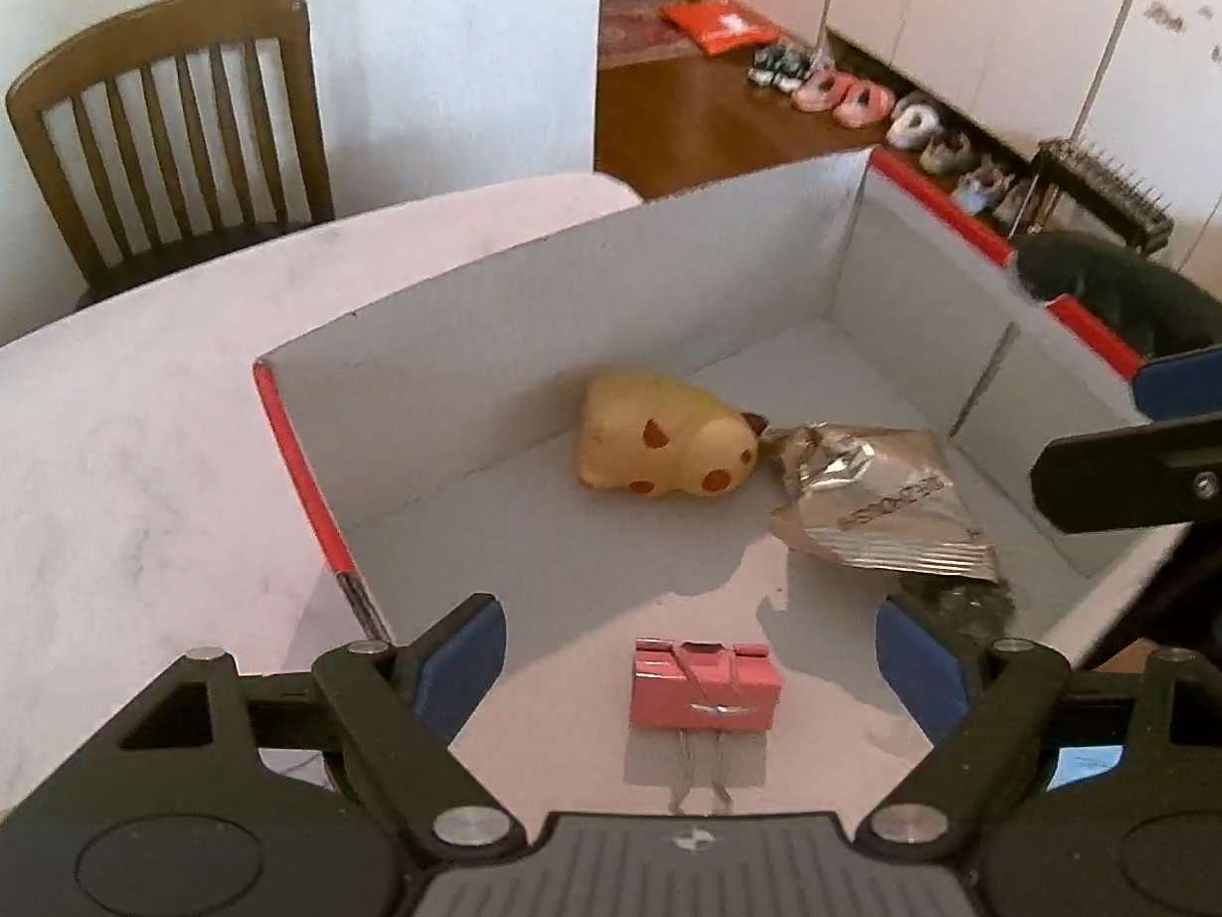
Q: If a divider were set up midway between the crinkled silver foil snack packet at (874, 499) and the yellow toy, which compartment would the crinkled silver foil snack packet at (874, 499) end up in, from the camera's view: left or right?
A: Right.
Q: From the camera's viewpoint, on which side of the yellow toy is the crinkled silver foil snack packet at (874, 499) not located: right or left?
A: Left.
